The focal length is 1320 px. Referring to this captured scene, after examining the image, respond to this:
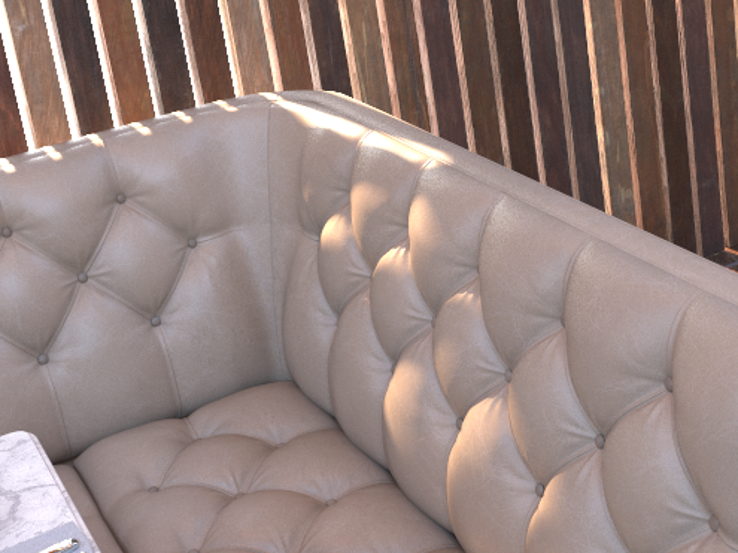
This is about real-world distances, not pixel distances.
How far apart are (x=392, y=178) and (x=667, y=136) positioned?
1442mm

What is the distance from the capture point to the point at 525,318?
6.55 feet

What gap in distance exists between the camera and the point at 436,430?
7.42ft

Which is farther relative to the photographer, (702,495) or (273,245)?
(273,245)

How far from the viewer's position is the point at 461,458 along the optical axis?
2.15 m

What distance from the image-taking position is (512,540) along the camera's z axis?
2071mm

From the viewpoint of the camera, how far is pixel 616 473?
180 cm

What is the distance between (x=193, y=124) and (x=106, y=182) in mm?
224

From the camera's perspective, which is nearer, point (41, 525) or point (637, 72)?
point (41, 525)

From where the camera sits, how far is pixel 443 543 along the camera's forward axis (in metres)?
2.32

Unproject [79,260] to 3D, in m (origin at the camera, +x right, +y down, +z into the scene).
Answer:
(-0.59, -0.03, 2.69)

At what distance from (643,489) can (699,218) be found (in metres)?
2.10

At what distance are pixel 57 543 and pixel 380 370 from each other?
845 millimetres

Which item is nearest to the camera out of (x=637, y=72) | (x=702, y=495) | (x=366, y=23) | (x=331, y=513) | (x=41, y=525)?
(x=702, y=495)

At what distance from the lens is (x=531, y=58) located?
3.31 metres

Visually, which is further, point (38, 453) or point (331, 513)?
point (331, 513)

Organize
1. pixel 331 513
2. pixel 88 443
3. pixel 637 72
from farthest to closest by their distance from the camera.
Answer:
pixel 637 72
pixel 88 443
pixel 331 513

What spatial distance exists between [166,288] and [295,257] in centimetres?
28

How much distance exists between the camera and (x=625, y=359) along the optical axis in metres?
1.78

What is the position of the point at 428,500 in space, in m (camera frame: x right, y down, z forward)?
(0.10, 0.37, 2.32)

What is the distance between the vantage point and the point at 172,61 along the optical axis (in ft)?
9.50

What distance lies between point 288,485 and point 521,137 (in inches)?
49.5

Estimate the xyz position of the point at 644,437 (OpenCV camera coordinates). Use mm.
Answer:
(356, 205, 1756)
